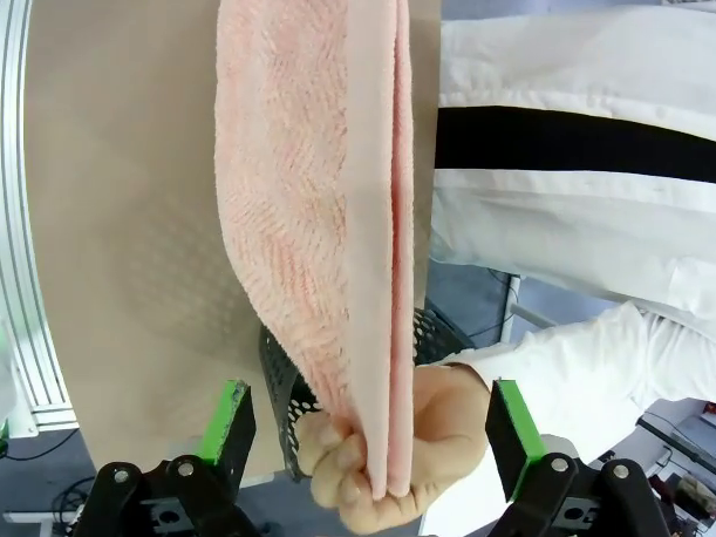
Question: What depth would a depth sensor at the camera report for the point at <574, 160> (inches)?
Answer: 17.7

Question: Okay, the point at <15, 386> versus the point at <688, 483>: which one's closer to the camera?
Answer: point at <15, 386>

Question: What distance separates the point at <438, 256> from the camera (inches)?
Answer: 29.0

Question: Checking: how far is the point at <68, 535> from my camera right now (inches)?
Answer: 51.4

